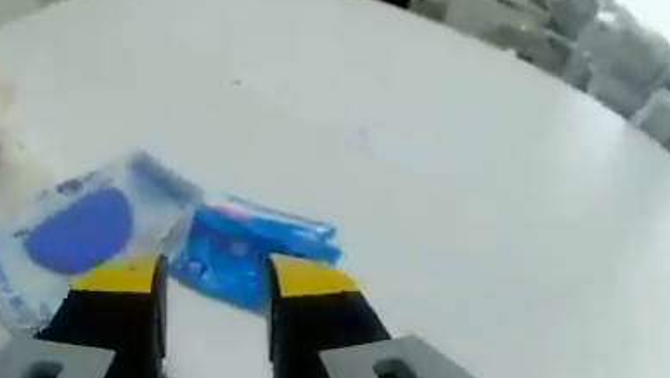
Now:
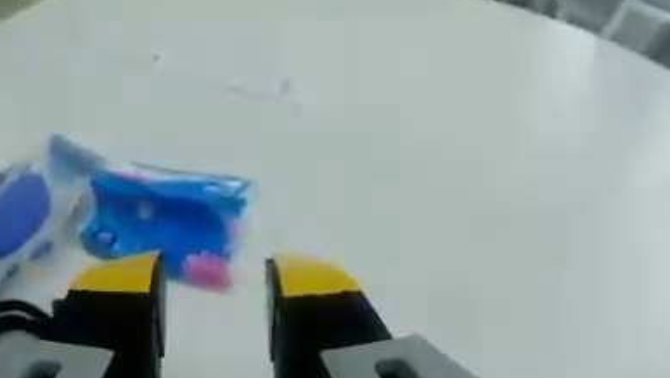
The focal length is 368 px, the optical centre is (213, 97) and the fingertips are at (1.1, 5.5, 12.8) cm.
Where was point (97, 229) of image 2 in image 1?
[188, 259]
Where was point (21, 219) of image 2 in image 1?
[101, 234]
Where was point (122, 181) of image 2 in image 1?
[223, 218]
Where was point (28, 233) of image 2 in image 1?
[110, 251]
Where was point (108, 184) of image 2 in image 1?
[209, 219]
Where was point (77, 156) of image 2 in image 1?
[167, 181]
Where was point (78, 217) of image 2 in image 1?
[170, 244]
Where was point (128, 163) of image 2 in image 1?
[221, 195]
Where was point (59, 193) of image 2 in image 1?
[145, 214]
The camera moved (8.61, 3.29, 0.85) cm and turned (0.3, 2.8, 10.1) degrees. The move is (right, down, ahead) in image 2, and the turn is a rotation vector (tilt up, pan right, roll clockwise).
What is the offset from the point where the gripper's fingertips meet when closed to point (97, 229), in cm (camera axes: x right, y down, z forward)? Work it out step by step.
Match in image 1: (188, 259)
Lens distortion: too large to triangulate
Depth by eye ≈ 28.5 cm
Right of the camera ≈ -9.8 cm
Down from the camera ≈ 11.2 cm
Offset = (right, down, depth) - fingertips = (-9.8, 11.2, 28.5) - (1.1, 5.5, 12.8) = (-10.9, 5.7, 15.7) cm
Between the fingers? no
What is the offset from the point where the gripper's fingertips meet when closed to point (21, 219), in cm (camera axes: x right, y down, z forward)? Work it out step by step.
Match in image 1: (101, 234)
Lens distortion: too large to triangulate
Depth by eye ≈ 29.4 cm
Right of the camera ≈ -17.8 cm
Down from the camera ≈ 11.3 cm
Offset = (right, down, depth) - fingertips = (-17.8, 11.3, 29.4) - (1.1, 5.5, 12.8) = (-18.9, 5.8, 16.6) cm
Between the fingers? no
